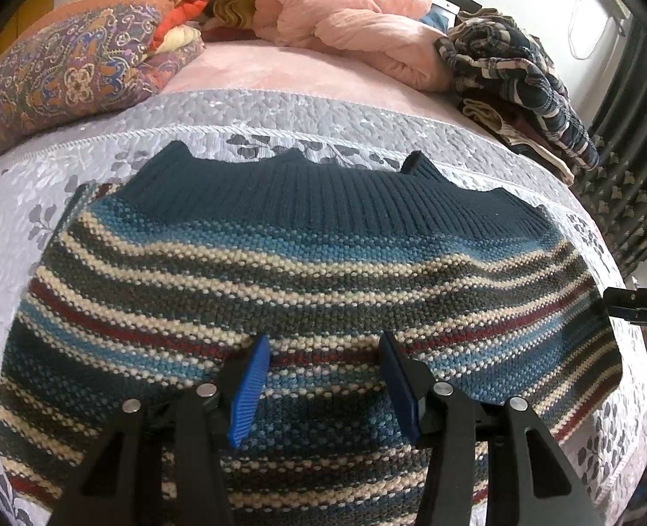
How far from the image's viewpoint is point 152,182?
6.09 inches

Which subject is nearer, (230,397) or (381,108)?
(230,397)

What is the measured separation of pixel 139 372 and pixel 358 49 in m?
0.785

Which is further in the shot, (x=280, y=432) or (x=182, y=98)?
(x=182, y=98)

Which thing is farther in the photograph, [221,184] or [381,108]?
[381,108]

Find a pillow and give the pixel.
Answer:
(64, 74)

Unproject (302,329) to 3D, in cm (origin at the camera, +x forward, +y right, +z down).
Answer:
(12.1, -1.0, 3.1)

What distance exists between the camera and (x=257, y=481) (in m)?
0.077

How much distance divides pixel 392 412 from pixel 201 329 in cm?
9.3

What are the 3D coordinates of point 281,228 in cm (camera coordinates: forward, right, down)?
(15.2, -2.4, -2.0)

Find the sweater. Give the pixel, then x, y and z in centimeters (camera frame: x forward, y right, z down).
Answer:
(307,278), at (13.7, -0.8, 0.8)

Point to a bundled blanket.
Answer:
(346, 26)

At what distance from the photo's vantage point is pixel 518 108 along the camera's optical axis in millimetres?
398

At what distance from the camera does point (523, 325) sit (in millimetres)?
140

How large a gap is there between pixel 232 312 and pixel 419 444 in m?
0.096

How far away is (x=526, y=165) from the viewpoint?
43.2 cm

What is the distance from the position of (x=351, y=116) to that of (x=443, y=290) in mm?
303

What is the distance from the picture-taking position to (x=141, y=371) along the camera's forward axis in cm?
9.2

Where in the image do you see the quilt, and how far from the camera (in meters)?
[281, 113], 0.303 meters

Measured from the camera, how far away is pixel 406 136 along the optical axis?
340mm

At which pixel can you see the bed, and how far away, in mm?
(289, 72), 442 mm

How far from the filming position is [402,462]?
0.087m
